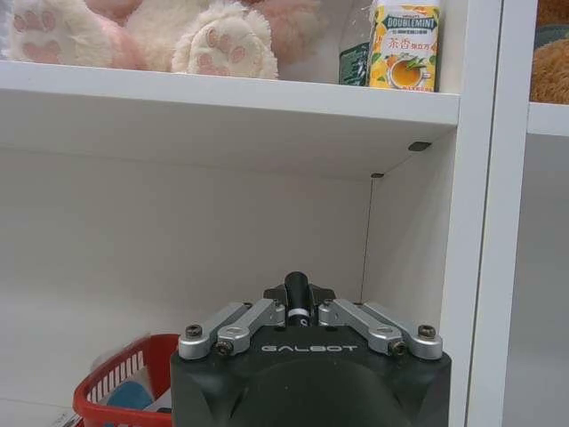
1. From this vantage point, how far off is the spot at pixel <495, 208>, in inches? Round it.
7 in
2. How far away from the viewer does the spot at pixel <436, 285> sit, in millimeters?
201 mm
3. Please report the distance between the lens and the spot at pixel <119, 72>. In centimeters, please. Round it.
20 cm
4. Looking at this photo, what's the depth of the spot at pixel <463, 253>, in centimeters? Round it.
19 cm
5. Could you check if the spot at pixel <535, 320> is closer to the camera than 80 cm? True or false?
true
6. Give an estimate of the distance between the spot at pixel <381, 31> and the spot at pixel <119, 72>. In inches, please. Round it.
7 in
